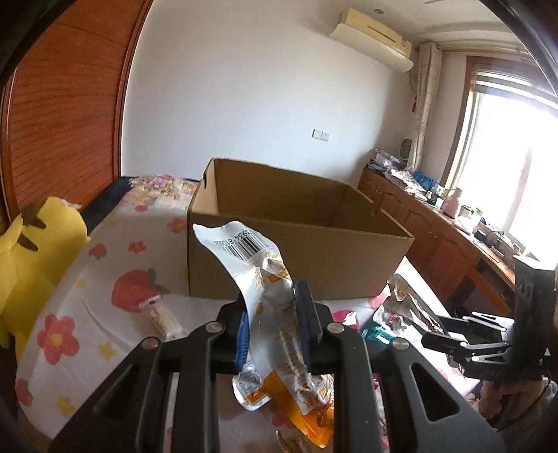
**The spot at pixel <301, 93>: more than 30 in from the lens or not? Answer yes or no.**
Yes.

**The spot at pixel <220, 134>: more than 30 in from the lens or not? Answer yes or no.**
Yes.

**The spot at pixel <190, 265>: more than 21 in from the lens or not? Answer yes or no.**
No.

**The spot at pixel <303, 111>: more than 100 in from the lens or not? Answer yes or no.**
No.

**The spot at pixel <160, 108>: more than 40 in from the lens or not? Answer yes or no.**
Yes.

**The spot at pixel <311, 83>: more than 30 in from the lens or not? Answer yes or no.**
Yes.

